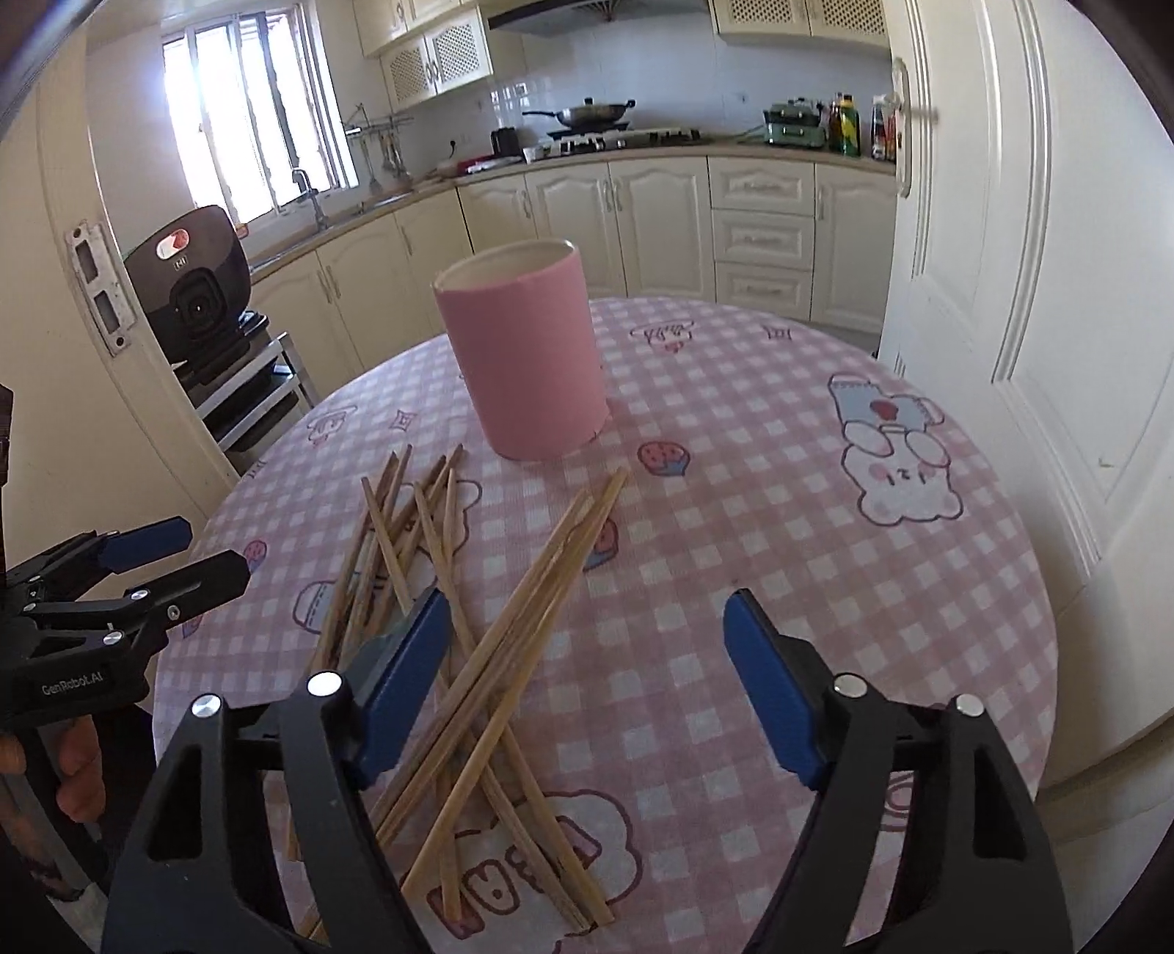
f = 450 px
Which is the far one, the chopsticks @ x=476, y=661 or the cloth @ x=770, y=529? the cloth
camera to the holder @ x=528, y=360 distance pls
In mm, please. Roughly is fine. roughly 218 mm
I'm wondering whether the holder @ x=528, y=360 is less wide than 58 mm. no
